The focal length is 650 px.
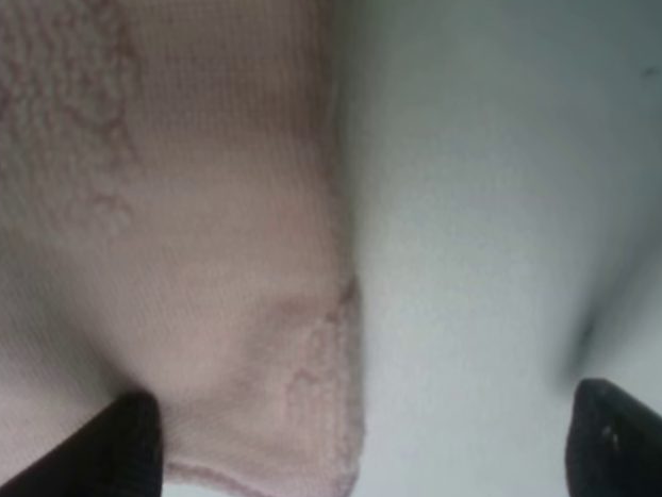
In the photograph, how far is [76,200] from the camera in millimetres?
101

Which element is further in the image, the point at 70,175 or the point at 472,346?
the point at 472,346

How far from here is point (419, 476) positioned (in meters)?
0.148

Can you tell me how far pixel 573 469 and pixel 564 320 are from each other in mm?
29

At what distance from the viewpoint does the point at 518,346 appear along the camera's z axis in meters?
0.127

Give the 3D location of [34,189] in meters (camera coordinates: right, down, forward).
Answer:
(-0.045, -0.009, 0.100)

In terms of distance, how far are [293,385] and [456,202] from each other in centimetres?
4.7

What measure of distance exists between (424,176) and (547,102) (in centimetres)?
2.1

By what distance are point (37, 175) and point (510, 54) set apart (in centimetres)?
7.2

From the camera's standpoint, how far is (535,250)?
115mm

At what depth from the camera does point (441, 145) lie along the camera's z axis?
10.1cm

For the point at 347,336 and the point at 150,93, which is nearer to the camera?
the point at 150,93

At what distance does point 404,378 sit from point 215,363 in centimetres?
3.8

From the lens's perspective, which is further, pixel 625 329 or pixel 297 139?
pixel 625 329

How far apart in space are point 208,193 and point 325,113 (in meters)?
0.022

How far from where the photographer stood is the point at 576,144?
10.3cm

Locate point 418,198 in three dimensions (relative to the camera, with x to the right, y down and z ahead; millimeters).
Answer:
(14, -8, 106)

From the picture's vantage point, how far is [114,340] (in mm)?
117

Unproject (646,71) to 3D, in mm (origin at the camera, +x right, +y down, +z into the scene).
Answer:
(47, -26, 97)

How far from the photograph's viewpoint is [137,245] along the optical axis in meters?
0.106

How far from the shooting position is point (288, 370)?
4.80 inches
